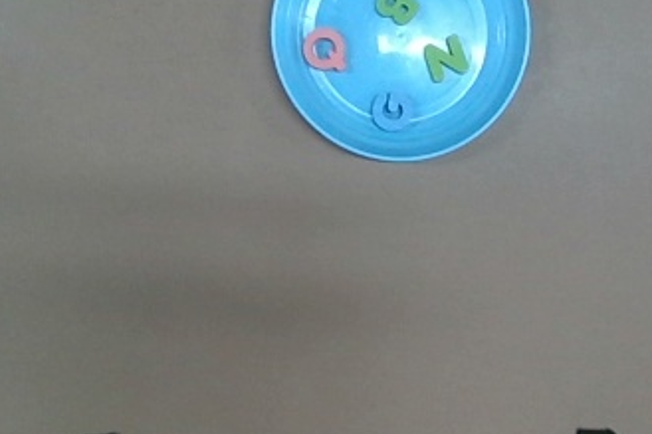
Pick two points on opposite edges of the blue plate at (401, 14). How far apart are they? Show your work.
Physical size: about 19.7 cm
Opposite edges: (272, 30), (530, 30)
Size in pixels = 530 - 272 = 258 px
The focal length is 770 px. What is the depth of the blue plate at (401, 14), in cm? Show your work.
Depth = focal length * physical size / size in pixels = 770 * 19.7 / 258 = 58.8 cm
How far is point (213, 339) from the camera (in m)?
0.621
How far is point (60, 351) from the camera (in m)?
0.621
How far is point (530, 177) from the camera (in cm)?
61.6
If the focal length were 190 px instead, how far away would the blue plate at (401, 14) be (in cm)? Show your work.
Depth = focal length * physical size / size in pixels = 190 * 19.7 / 258 = 14.5 cm
